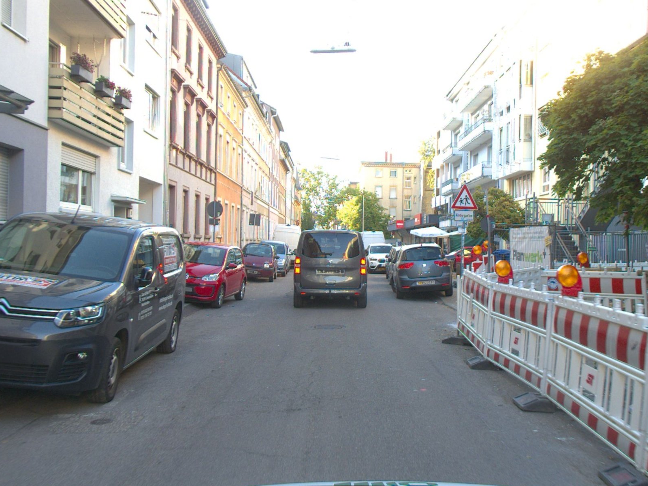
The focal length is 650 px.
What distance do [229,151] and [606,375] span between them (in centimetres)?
3530

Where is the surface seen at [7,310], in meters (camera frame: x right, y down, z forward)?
(-2.81, 0.57, 5.94)

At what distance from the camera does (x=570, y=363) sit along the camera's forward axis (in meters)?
6.02

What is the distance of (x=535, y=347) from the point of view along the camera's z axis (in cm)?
707

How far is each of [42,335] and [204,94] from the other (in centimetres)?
2633

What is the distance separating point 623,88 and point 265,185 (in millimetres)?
52568

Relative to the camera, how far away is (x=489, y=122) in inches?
1640

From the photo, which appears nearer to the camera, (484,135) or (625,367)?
(625,367)

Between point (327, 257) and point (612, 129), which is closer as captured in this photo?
point (612, 129)

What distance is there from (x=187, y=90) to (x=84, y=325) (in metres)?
21.8

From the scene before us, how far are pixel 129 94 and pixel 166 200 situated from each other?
698cm

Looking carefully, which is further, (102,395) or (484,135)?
(484,135)

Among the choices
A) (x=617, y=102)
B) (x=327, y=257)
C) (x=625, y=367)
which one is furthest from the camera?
(x=327, y=257)

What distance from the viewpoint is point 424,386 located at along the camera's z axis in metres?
7.24

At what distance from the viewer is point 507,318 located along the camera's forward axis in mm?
8045

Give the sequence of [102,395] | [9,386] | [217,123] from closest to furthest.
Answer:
[9,386], [102,395], [217,123]

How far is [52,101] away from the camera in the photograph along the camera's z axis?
46.2ft

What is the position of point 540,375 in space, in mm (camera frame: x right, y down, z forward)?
(2261, 1320, 6753)

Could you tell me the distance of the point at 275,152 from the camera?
7169 cm

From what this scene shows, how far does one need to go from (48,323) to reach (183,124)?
2173 centimetres

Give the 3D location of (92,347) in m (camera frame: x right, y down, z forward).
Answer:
(-2.14, 0.92, 6.14)

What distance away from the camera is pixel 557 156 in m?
11.4

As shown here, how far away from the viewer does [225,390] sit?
708cm
